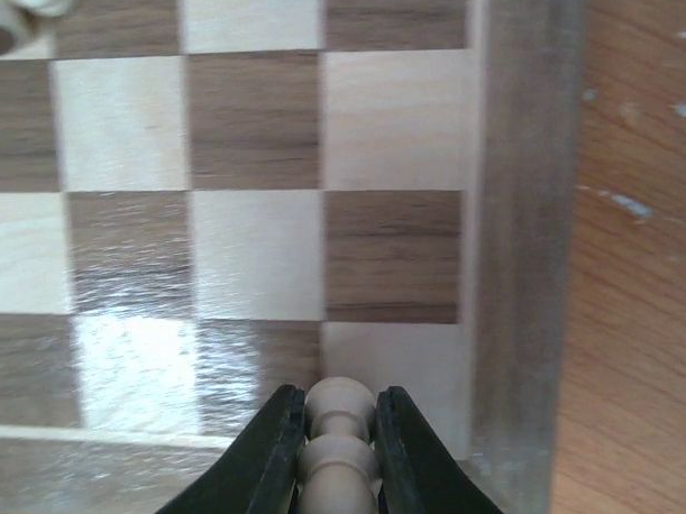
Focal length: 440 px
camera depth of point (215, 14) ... 0.093 m
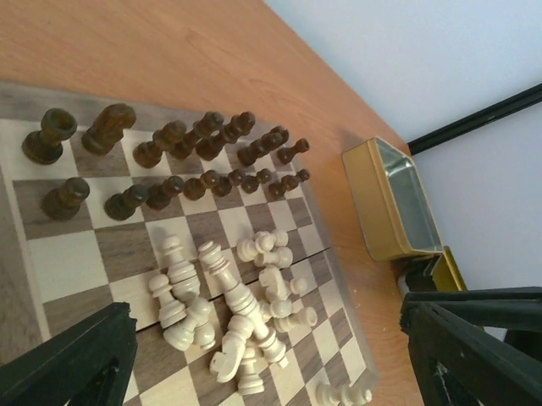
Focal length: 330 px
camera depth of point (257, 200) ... 0.288 m
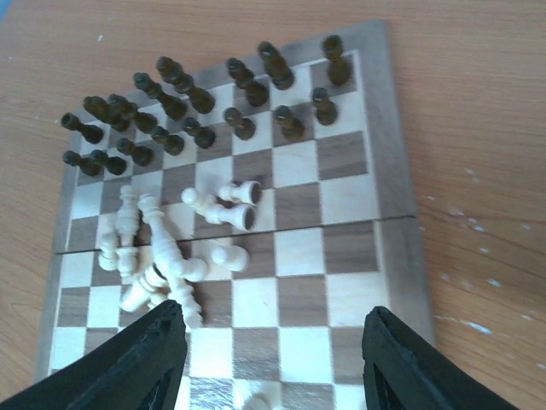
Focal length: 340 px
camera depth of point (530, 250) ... 0.185 m
